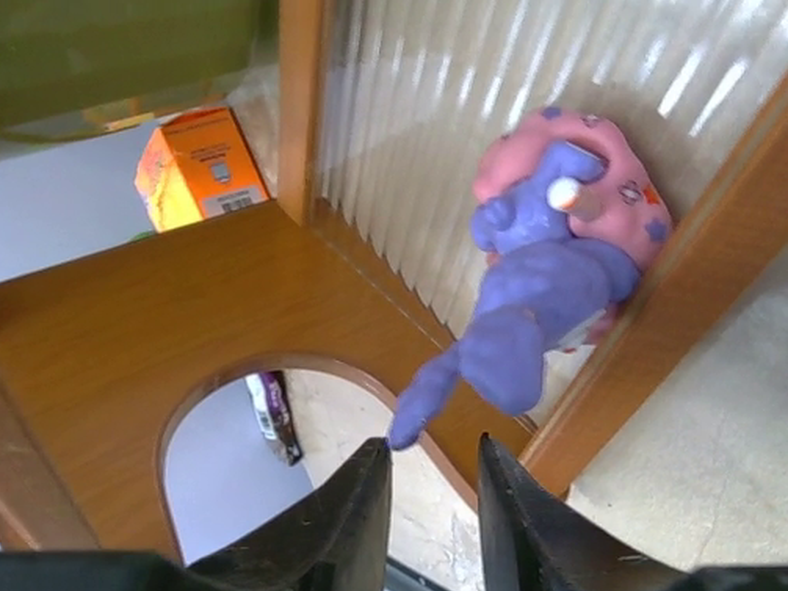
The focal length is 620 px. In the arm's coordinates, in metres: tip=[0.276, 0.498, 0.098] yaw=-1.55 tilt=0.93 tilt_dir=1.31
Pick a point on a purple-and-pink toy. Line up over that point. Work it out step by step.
Purple-and-pink toy: at (572, 221)
Spot straight below the gripper: (577, 372)
Gap right in the image ≈ -0.006 m
Gap up in the image ≈ 0.044 m
Image right, in the arm's axes = (cos(yaw), sin(yaw)) = (cos(-1.55), sin(-1.55)) = (0.021, -1.000)
Image up, in the arm's axes = (-sin(yaw), cos(yaw)) = (1.000, 0.021)
Move = gap right · image right + gap up · image up = -0.006 · (0.021, -1.000) + 0.044 · (1.000, 0.021) = (0.044, 0.007) m
Goal = tip + move = (0.276, 0.498) + (0.044, 0.007) = (0.320, 0.505) m
Length of the move = √(0.044² + 0.007²) = 0.045 m
Already lined up (within 0.02 m)? 0.045 ≥ 0.02, so no
